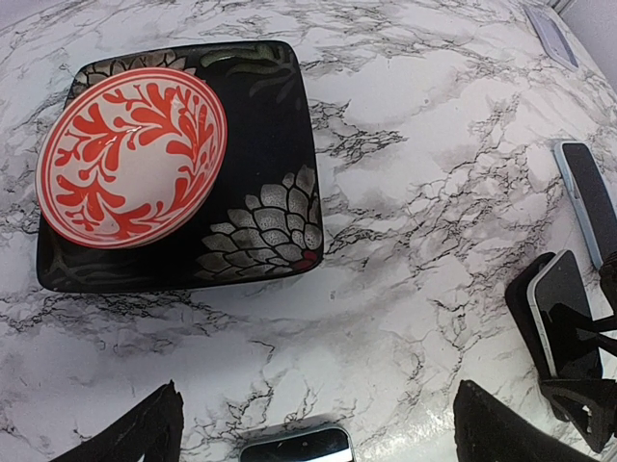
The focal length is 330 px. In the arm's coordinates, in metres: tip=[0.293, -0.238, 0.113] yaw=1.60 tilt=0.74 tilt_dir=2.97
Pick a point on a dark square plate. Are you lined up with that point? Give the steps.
Dark square plate: at (255, 230)
Going straight down, the gripper lands at: (289, 369)
Offset right in the image ≈ -0.022 m
Offset up in the image ≈ 0.088 m
Image right, in the arm's axes = (cos(yaw), sin(yaw)) = (cos(1.60), sin(1.60)) = (-0.029, 1.000)
Image up, in the arm's axes = (-sin(yaw), cos(yaw)) = (-1.000, -0.029)
Move = offset right · image right + offset up · image up = -0.022 · (-0.029, 1.000) + 0.088 · (-1.000, -0.029) = (-0.087, -0.025) m
New position = tip + move = (0.293, -0.238) + (-0.087, -0.025) = (0.206, -0.263) m
Distance to move = √((-0.087)² + (-0.025)²) = 0.091 m
Lined up (within 0.02 m)? 0.091 ≥ 0.02, so no
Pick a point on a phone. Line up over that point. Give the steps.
Phone: at (326, 445)
Going straight down, the gripper lands at: (289, 369)
Offset right in the image ≈ 0.021 m
Offset up in the image ≈ -0.049 m
Image right, in the arm's axes = (cos(yaw), sin(yaw)) = (cos(1.60), sin(1.60)) = (-0.029, 1.000)
Image up, in the arm's axes = (-sin(yaw), cos(yaw)) = (-1.000, -0.029)
Move = offset right · image right + offset up · image up = 0.021 · (-0.029, 1.000) + (-0.049) · (-1.000, -0.029) = (0.048, 0.022) m
New position = tip + move = (0.293, -0.238) + (0.048, 0.022) = (0.341, -0.216) m
Distance to move = √(0.048² + 0.022²) = 0.053 m
Lined up to begin with (within 0.02 m)? 0.053 ≥ 0.02, so no
